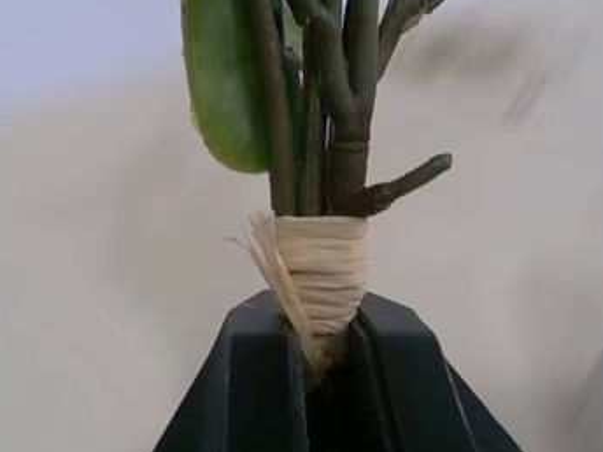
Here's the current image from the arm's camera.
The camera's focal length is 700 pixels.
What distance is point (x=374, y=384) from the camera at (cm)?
~7.1 centimetres
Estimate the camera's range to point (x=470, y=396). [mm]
~73 millimetres
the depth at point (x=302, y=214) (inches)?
~3.6 inches
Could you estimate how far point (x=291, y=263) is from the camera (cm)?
~8.4 centimetres
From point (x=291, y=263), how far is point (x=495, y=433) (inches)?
~1.2 inches
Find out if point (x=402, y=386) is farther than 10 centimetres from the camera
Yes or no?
no
